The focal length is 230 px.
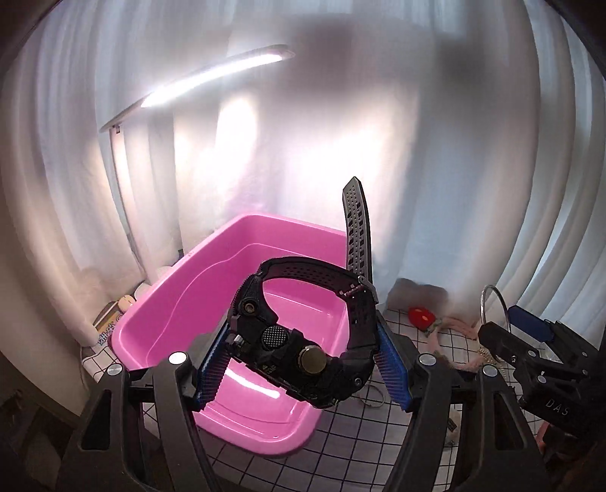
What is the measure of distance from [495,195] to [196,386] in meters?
0.44

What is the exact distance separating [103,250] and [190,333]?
0.27 meters

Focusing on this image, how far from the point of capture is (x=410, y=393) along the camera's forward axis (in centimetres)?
6.1

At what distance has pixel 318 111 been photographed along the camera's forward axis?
1.127 ft

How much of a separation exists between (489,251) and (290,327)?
41.3 centimetres

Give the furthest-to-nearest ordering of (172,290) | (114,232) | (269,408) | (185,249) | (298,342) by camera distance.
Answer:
(185,249) > (114,232) > (269,408) > (172,290) > (298,342)

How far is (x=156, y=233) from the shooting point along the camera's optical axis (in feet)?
1.56

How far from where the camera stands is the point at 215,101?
338mm

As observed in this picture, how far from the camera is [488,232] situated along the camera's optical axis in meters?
0.31

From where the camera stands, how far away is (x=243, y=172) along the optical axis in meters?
0.37

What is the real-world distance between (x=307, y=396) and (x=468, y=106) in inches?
17.41

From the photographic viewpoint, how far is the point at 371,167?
31.5 cm

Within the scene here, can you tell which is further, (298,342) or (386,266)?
(386,266)

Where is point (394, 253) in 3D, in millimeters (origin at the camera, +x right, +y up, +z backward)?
(149, -1, -360)

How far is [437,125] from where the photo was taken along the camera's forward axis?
296 millimetres

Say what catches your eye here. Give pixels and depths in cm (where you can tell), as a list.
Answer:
- lit lamp (211, 75)
- chunky black wristwatch (299, 351): 8.1 cm
- bangle (494, 302)
- pink plastic tub (178, 302): 30.2 cm

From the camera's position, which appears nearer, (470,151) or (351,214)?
(351,214)

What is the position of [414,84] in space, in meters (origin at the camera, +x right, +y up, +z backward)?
(0.150, 0.229, -0.228)
